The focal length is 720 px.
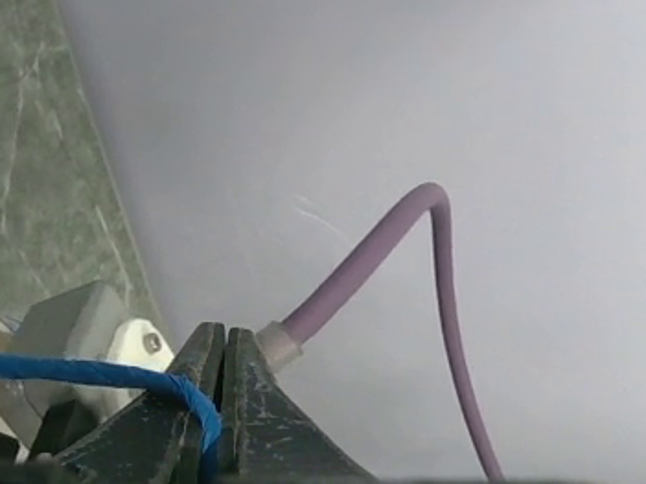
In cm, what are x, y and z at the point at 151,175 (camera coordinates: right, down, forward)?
(-20.3, -7.8, 83.7)

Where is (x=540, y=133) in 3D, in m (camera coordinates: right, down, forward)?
(0.205, -0.103, 0.707)

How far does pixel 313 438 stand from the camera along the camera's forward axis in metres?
0.088

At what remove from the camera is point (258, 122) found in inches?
30.78

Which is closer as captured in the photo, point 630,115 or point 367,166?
point 630,115

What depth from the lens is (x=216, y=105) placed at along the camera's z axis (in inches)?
31.12

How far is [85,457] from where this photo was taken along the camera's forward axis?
80mm

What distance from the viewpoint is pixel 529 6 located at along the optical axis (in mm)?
676

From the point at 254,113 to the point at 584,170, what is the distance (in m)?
0.337

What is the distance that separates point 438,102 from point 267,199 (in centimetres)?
21.4

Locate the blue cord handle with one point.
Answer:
[2, 359]

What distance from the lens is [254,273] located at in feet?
2.753

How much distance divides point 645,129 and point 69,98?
573mm

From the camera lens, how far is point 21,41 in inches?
27.73

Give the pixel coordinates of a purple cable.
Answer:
(380, 238)

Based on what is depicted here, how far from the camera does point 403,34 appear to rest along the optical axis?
2.343ft

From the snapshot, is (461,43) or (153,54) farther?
(153,54)

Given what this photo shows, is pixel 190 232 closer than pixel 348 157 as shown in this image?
No

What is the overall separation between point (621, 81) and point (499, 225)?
0.563 ft
